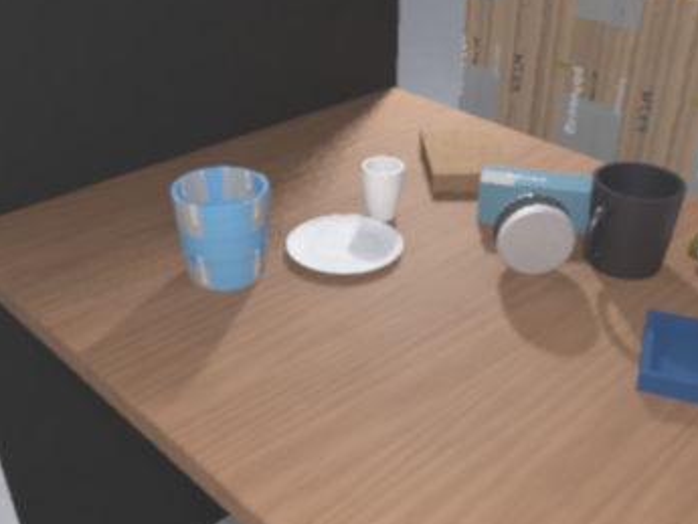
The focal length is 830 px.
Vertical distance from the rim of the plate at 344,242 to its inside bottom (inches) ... 0.3 inches
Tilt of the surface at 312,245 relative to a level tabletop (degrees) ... 2°
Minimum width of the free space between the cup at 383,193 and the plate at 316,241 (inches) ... 0.4 inches
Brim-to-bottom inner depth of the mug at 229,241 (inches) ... 3.8 inches
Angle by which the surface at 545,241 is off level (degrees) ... 90°
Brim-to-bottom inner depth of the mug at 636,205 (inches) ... 3.8 inches
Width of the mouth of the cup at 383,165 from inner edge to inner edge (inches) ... 1.7 inches
